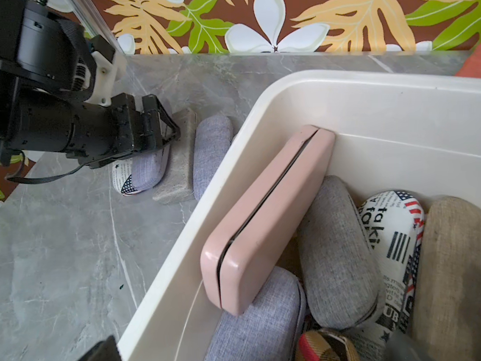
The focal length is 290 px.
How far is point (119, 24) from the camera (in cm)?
72.3
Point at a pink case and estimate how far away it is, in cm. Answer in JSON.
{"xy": [246, 243], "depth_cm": 17.5}
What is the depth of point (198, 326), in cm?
21.0
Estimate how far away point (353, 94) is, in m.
0.226
